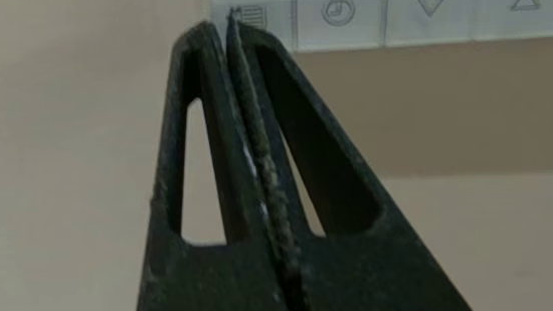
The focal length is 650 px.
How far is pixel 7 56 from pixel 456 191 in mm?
104

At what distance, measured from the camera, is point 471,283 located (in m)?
0.172

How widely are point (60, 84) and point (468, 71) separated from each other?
0.085m

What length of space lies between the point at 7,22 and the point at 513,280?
13.2cm

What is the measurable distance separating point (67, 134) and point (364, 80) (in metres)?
0.067

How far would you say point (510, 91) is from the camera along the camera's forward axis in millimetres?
143

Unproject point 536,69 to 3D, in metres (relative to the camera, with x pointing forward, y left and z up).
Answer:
(0.140, -0.050, 0.018)

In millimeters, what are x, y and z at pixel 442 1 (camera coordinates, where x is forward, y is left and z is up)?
(114, -27, 26)

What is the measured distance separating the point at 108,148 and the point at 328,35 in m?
0.060

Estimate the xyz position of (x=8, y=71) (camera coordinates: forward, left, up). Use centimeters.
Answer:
(13.5, 5.9, 1.8)

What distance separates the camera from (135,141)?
147 millimetres

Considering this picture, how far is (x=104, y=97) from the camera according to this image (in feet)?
0.460

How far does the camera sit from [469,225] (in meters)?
0.162

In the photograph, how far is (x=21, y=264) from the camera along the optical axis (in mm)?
168

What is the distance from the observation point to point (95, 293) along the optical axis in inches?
6.86

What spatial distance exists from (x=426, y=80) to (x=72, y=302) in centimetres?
10.8

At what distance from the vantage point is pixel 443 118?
0.146 meters

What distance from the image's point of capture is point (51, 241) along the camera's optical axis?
16.3cm
